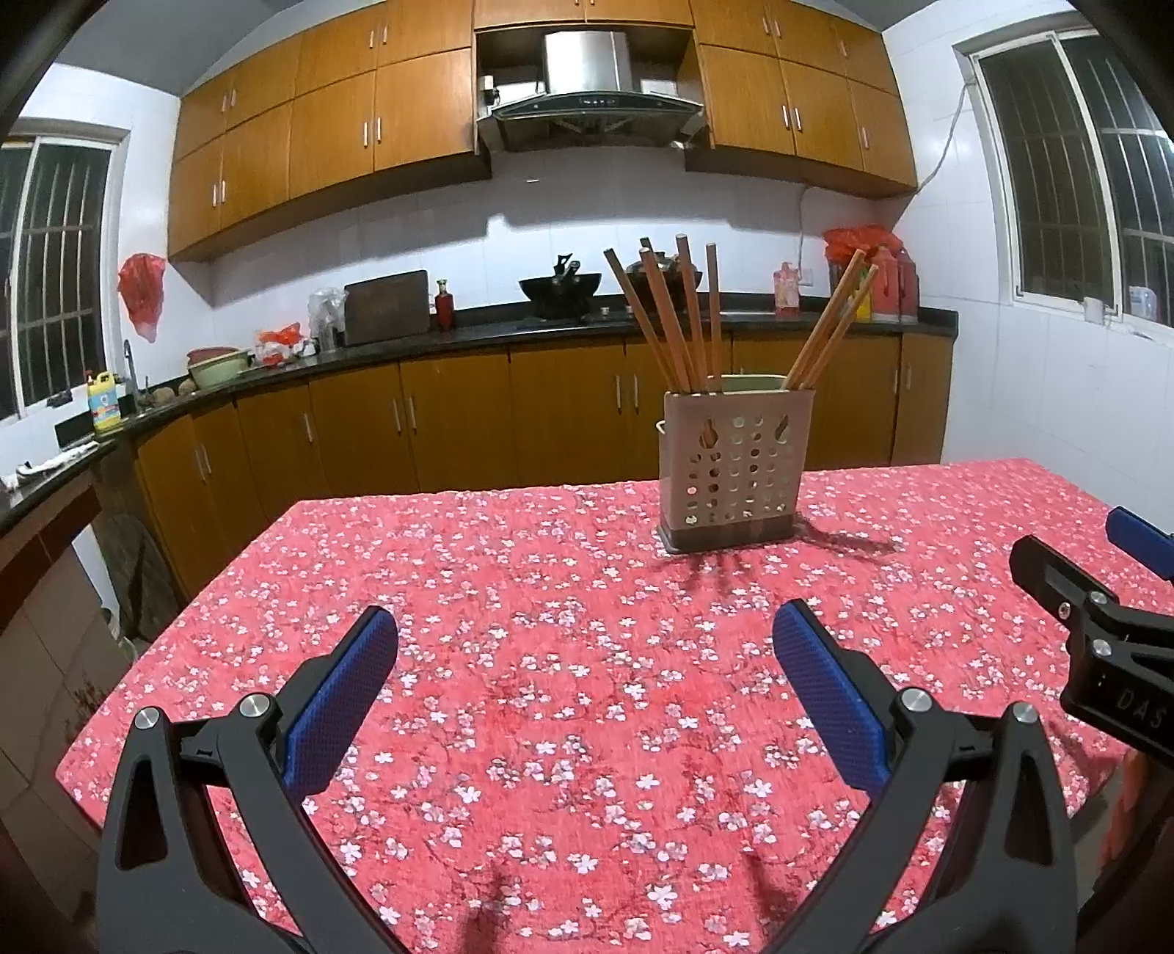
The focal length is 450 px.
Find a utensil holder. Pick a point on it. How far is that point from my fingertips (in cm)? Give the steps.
Where the fingertips would meet: pixel (585, 594), depth: about 13.1 cm
Utensil holder: pixel (731, 448), depth: about 36.0 cm
Ahead = object depth - fingertip depth = 36.0 - 13.1 = 22.9 cm
Right of the fingertips: about 12.0 cm
Down from the fingertips: about -5.8 cm
Straight-line distance = sqrt(ahead^2 + right^2 + down^2) = sqrt(22.9^2 + 12.0^2 + (-5.8)^2) = 26.5 cm
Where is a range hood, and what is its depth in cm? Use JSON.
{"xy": [593, 104], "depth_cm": 122.7}
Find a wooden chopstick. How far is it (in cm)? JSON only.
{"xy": [850, 312], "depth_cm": 29.5}
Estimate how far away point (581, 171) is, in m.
1.696
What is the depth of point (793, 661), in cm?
9.6
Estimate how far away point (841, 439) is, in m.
1.617
